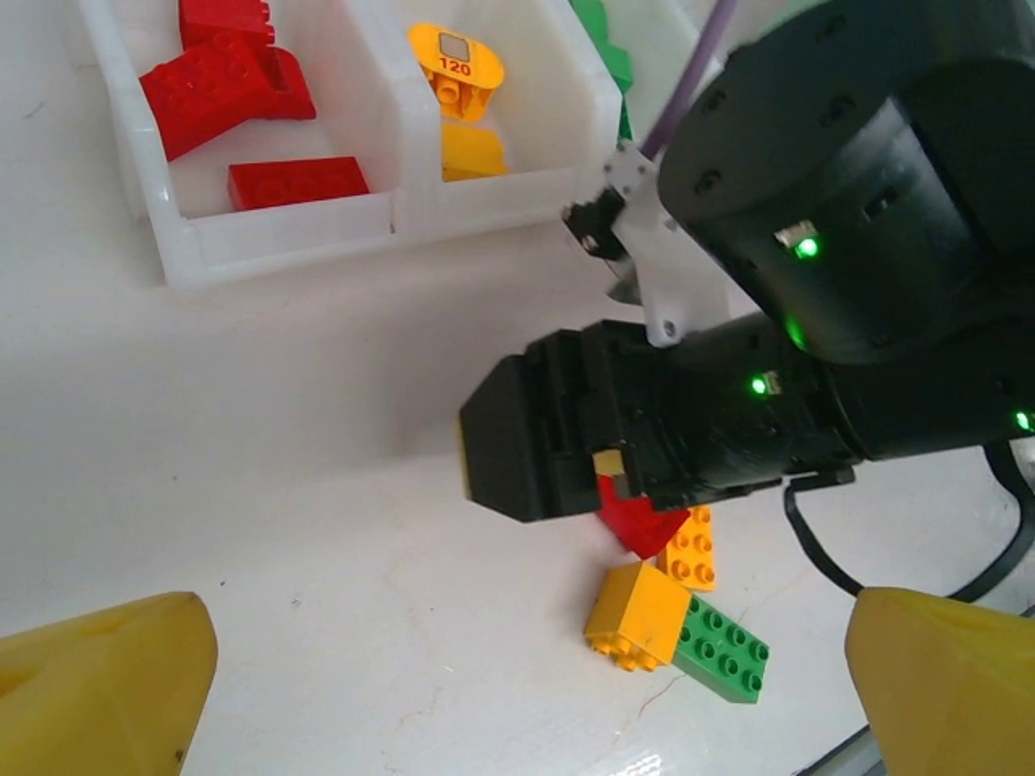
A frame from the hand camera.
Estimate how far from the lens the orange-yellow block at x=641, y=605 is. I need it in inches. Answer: 11.8 in
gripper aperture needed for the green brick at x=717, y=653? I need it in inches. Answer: 1.4 in
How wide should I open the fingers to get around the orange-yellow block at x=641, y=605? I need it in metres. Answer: 0.041 m
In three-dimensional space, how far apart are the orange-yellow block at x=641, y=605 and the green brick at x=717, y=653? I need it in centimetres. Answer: 5.8 cm
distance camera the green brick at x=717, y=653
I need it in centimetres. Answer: 32.1 cm
